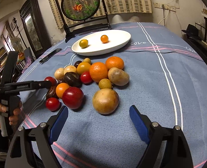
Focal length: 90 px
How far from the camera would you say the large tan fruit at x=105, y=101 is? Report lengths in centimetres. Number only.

13.1

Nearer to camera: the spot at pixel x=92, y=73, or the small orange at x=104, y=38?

spot at pixel x=92, y=73

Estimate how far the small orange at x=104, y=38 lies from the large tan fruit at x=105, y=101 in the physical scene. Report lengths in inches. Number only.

11.9

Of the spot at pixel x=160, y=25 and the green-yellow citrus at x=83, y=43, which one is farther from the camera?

spot at pixel x=160, y=25

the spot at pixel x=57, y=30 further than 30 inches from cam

Yes

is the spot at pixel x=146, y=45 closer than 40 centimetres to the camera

Yes

